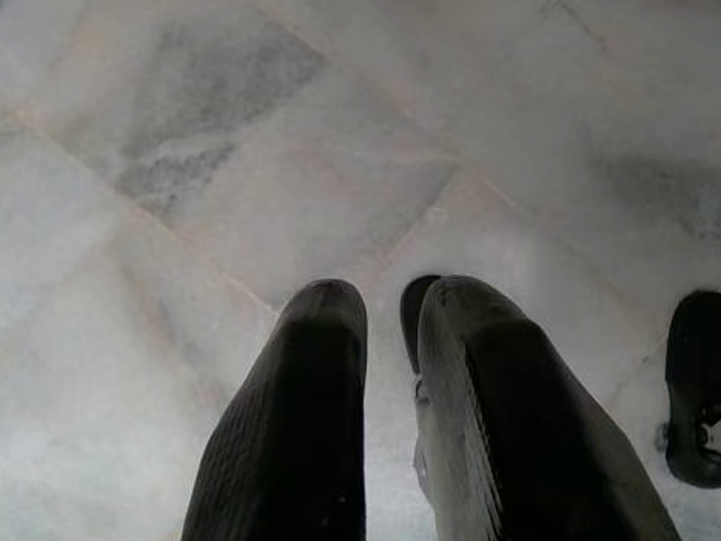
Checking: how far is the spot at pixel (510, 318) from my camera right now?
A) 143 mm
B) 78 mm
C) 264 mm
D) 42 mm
B) 78 mm

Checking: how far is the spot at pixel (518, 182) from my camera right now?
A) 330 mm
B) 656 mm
B) 656 mm

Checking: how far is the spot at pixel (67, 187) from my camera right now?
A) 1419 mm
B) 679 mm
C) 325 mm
B) 679 mm

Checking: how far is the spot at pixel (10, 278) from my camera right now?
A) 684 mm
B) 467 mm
A) 684 mm

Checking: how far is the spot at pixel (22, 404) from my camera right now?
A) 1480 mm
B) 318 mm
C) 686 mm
C) 686 mm

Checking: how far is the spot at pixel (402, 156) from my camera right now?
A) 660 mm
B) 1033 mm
A) 660 mm

